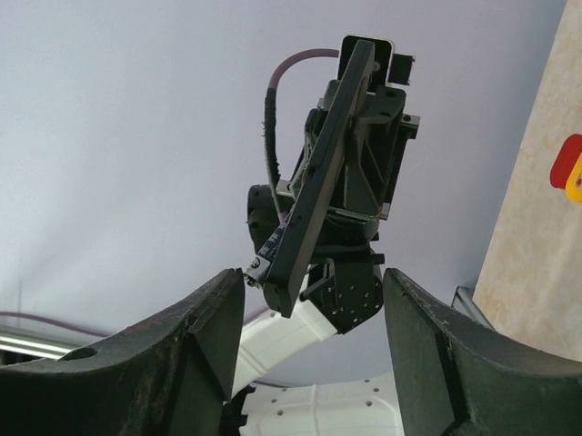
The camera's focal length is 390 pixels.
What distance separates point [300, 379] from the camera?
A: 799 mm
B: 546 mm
A
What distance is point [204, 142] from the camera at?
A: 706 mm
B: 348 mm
A
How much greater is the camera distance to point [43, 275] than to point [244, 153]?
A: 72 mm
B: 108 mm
B
